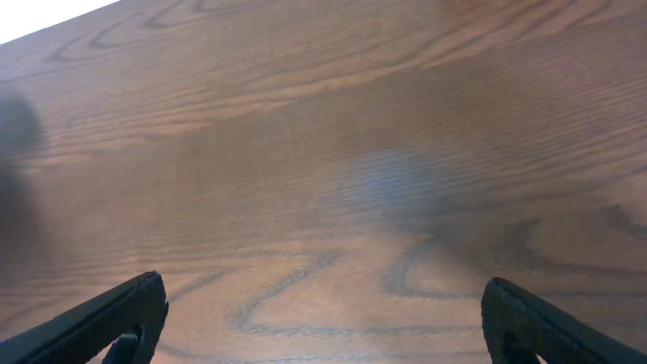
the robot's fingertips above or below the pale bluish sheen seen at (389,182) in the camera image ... below
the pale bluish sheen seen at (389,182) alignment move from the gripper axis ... 6.3 cm to the right, then 5.7 cm down
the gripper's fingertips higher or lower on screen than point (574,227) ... lower
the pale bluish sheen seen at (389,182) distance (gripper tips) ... 22.3 cm
